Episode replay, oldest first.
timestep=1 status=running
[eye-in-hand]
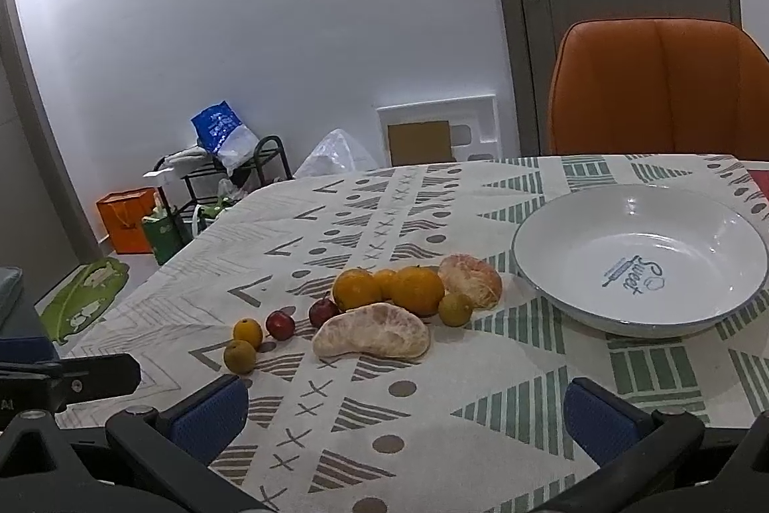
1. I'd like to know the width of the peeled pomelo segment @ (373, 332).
4.0cm.
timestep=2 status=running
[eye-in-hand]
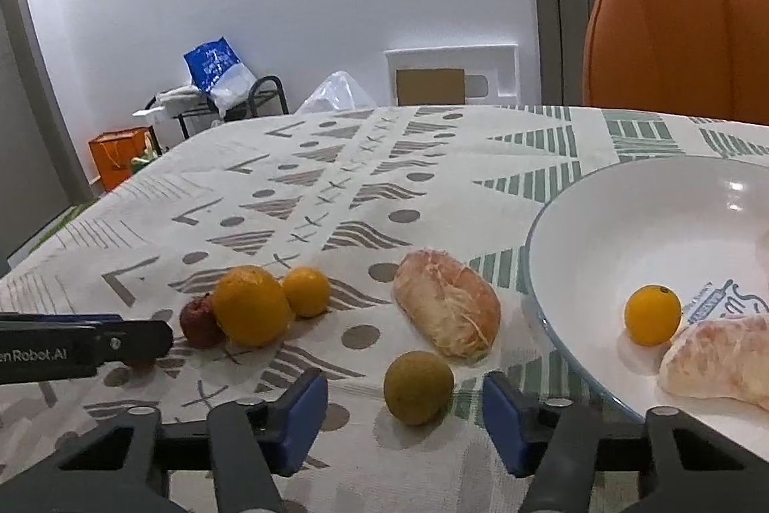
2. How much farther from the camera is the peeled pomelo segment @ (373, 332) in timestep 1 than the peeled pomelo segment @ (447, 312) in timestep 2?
14.8cm.
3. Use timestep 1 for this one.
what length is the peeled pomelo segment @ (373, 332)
8.7cm.
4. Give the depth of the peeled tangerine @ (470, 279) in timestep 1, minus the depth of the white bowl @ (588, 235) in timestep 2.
16.8cm.
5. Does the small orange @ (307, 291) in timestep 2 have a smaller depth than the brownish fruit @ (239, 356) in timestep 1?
Yes.
